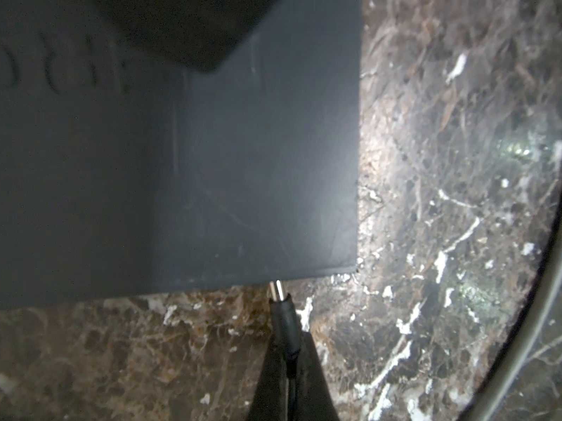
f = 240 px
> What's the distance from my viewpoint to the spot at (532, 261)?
About 10.5 centimeters.
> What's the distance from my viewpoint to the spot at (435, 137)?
About 8.9 centimeters.
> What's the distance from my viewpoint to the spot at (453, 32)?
About 8.2 centimeters.
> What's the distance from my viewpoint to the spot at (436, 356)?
About 10.9 centimeters.
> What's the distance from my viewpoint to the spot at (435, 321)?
About 10.5 centimeters.
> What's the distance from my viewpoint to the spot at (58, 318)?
About 8.8 centimeters.
